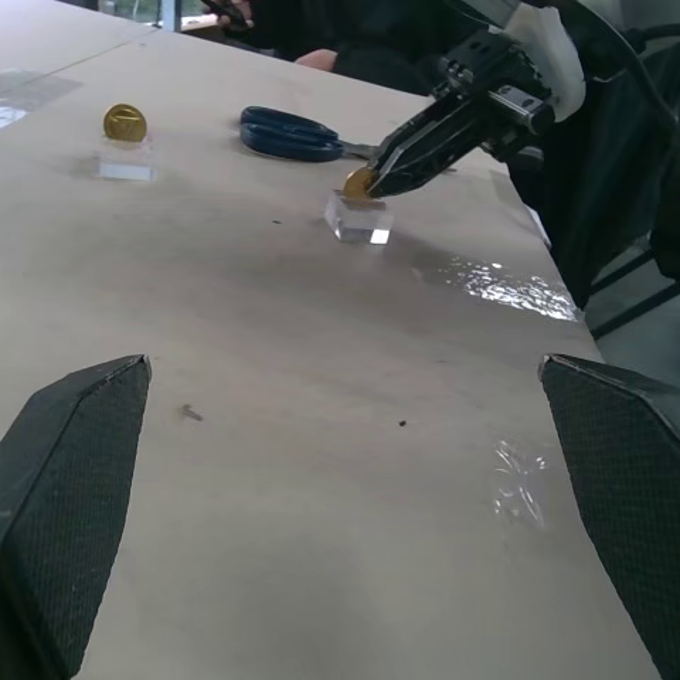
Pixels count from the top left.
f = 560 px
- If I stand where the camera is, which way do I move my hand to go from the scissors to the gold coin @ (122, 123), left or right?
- left
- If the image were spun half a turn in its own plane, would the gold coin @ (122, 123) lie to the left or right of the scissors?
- right
